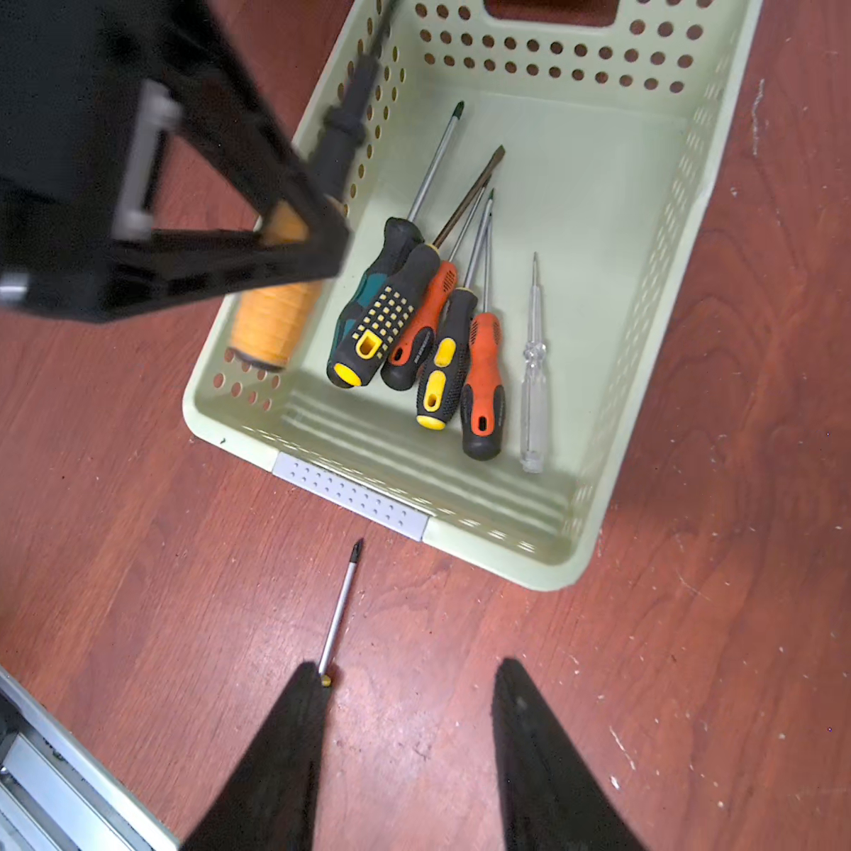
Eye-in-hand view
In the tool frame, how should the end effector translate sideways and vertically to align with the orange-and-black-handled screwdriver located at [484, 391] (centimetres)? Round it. Right 4 centimetres and down 2 centimetres.
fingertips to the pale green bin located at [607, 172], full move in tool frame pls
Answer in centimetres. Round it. Right 12 centimetres, up 8 centimetres and forward 28 centimetres.
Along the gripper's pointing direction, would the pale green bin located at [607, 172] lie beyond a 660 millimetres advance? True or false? False.
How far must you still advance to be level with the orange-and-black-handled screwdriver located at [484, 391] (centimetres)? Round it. 19 centimetres.
